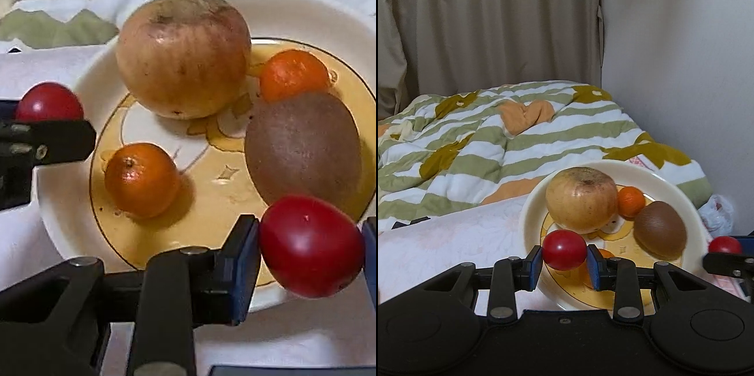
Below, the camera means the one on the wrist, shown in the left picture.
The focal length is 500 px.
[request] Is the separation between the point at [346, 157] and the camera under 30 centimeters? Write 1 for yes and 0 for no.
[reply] 1
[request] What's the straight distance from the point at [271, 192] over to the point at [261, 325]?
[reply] 6.1 centimeters
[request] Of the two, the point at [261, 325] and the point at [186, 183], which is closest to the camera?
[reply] The point at [261, 325]
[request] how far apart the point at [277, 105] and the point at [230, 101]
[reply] 6.3 centimeters
